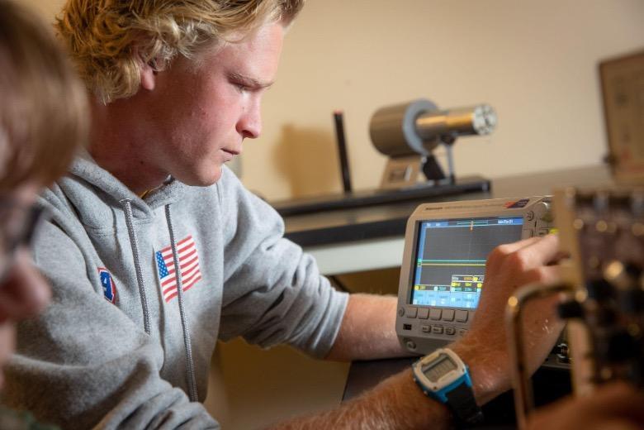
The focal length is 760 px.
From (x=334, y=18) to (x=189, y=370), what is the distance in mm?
1574

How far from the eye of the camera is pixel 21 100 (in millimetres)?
518

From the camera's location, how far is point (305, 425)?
38.2 inches

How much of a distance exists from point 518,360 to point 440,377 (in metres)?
0.34

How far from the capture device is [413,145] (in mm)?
2156

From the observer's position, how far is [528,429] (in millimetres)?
498

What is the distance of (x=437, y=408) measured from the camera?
917 mm

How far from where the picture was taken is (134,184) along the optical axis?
1287 millimetres

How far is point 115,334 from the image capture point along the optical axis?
0.99 metres

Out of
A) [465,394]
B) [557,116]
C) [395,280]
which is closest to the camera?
[465,394]

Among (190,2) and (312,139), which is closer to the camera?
(190,2)

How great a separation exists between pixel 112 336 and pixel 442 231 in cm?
50

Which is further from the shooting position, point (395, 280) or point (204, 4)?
point (395, 280)

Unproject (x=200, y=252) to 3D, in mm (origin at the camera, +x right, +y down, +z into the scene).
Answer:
(-221, 68, 1372)

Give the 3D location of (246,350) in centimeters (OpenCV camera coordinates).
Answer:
(-22, 40, 224)

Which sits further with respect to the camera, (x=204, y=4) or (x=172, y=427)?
(x=204, y=4)

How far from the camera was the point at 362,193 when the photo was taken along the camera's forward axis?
2234 mm

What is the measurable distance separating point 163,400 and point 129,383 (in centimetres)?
5

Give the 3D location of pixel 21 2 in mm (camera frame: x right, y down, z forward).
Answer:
(-239, -169, 603)

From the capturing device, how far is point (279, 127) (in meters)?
2.58

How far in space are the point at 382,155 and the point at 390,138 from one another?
0.20m

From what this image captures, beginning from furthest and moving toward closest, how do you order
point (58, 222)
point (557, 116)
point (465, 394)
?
point (557, 116), point (58, 222), point (465, 394)

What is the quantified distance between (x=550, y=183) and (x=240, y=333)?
927 millimetres
